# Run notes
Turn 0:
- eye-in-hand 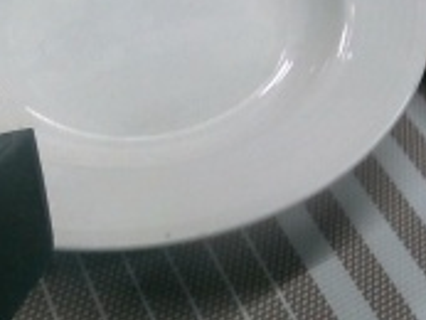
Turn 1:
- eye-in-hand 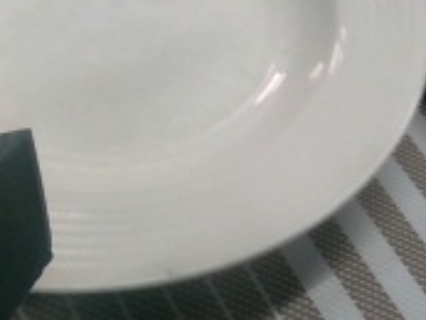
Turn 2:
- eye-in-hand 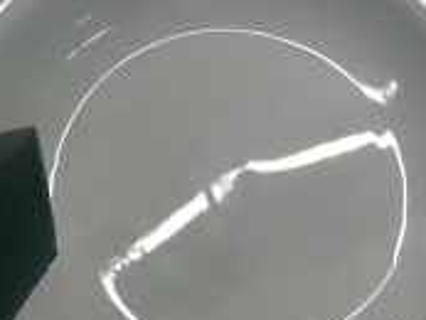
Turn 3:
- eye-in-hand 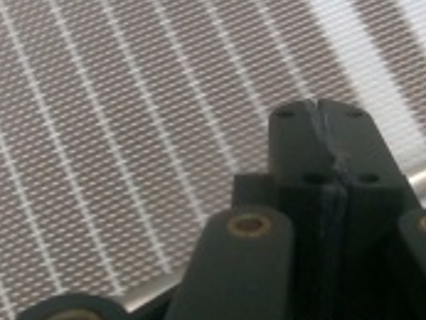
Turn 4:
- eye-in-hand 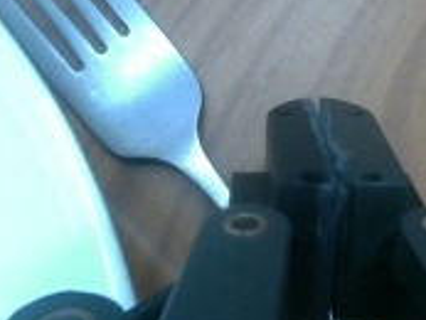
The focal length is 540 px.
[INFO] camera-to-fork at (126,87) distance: 111 millimeters
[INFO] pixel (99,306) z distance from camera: 69 millimeters
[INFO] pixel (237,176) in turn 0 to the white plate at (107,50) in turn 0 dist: 85 millimeters
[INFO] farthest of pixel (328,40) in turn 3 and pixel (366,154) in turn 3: pixel (328,40) in turn 3
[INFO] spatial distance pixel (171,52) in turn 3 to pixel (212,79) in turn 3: 14 millimeters
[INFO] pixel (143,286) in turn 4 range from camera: 107 millimeters
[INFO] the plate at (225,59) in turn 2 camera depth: 180 millimeters
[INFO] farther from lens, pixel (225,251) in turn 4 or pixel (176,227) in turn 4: pixel (176,227) in turn 4
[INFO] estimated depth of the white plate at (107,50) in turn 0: 210 millimeters
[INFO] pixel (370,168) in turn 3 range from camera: 86 millimeters
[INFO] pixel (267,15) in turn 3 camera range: 148 millimeters
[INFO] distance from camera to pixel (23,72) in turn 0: 205 millimeters
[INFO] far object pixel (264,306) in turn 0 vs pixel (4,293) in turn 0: pixel (264,306) in turn 0
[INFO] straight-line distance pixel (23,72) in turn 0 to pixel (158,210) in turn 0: 90 millimeters
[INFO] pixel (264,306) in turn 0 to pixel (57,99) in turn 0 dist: 103 millimeters
